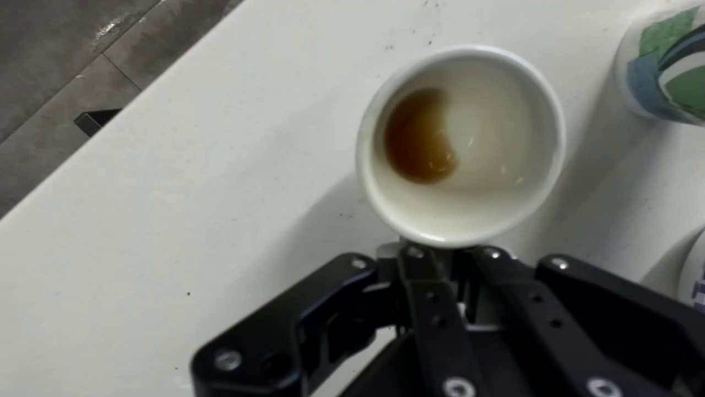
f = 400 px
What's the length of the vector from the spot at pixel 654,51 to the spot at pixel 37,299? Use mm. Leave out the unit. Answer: 308
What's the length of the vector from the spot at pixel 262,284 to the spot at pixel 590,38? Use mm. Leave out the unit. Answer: 213
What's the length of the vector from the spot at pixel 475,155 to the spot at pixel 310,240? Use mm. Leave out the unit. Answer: 90
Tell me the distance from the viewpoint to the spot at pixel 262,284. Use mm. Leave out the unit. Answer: 200
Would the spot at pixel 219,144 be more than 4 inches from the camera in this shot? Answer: yes
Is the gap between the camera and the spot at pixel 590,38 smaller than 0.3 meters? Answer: yes
